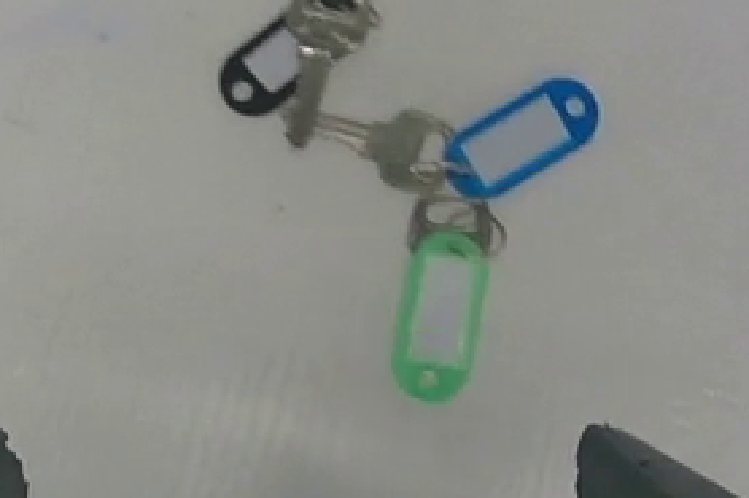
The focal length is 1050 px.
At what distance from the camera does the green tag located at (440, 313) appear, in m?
Approximately 0.30 m.
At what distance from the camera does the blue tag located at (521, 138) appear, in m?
Approximately 0.31 m.
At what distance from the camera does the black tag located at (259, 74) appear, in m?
Approximately 0.32 m.
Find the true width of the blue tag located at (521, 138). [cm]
It's about 2 cm across.
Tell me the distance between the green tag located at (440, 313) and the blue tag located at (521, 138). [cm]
Looks like 6 cm.
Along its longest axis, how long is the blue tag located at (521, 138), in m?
Around 0.05 m long.
